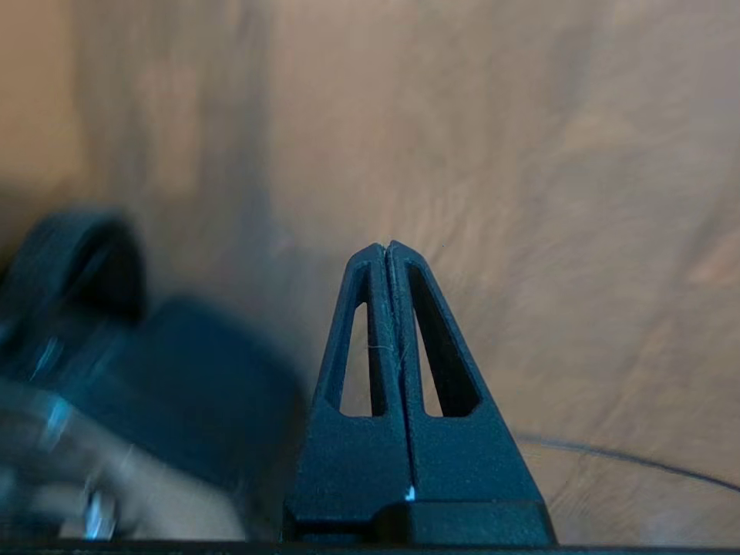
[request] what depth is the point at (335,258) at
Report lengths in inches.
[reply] Its depth is about 19.4 inches.
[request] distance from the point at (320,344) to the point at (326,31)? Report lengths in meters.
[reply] It's about 0.323 meters.
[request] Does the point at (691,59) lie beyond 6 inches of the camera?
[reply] yes
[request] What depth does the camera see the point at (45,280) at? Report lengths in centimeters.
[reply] Somewhere near 41.3 centimeters.
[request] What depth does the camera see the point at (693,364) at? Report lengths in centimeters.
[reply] Approximately 49.0 centimeters.
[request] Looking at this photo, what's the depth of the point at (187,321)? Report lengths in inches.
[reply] Maybe 19.8 inches.
